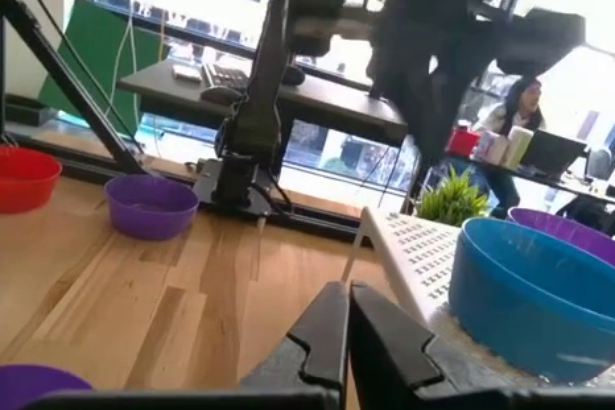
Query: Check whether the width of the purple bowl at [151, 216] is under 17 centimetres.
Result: yes
